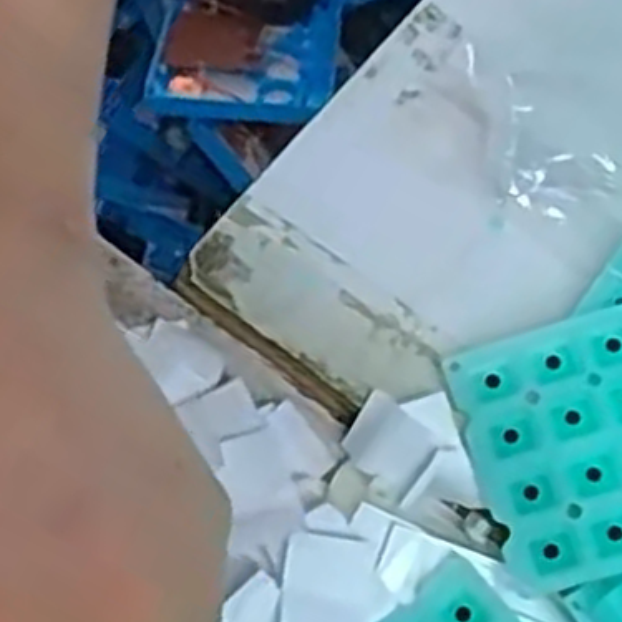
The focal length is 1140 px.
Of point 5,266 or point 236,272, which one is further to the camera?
point 236,272

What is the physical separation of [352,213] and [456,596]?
102 millimetres

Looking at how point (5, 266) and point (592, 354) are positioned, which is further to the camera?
point (592, 354)

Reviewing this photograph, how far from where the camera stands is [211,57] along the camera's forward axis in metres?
0.847

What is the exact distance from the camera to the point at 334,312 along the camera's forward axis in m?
0.290

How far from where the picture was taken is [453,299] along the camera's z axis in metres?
0.294

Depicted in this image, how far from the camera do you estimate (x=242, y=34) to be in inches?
33.68

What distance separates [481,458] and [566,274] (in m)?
0.060

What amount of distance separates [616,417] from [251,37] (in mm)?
637

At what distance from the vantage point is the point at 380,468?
0.279 metres

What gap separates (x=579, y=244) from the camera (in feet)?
0.998

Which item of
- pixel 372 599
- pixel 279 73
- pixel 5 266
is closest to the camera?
pixel 5 266

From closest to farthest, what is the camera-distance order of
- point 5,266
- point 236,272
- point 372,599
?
point 5,266, point 372,599, point 236,272

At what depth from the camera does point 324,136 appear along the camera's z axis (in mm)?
312

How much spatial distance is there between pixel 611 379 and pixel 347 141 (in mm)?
96

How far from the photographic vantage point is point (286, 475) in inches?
11.00

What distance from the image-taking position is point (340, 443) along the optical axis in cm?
28.5

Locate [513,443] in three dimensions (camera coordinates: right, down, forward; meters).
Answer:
(0.048, 0.031, 0.271)

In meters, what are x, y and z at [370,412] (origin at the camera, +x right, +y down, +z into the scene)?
(0.015, 0.025, 0.279)

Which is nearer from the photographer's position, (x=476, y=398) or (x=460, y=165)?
(x=476, y=398)

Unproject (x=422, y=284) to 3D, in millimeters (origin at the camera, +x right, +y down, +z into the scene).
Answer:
(29, -7, 295)

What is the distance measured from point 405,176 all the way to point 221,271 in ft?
0.193

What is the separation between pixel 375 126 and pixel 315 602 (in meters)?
0.131
